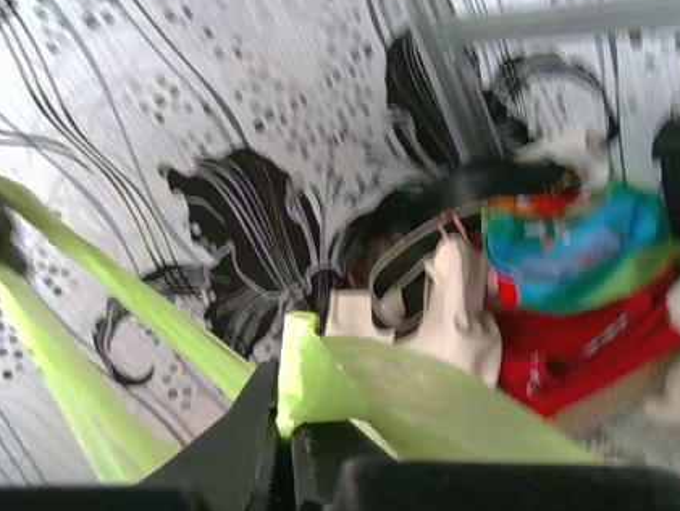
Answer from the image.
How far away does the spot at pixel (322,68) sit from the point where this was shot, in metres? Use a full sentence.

The spot at pixel (322,68) is at a depth of 0.83 m.

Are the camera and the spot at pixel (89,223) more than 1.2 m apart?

No

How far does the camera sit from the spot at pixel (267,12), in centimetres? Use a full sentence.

The spot at pixel (267,12) lies at roughly 77 cm from the camera.

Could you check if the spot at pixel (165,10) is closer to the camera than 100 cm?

Yes

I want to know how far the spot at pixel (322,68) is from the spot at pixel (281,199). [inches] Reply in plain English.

Straight-line distance, the spot at pixel (322,68) to the spot at pixel (281,199): 7 in.

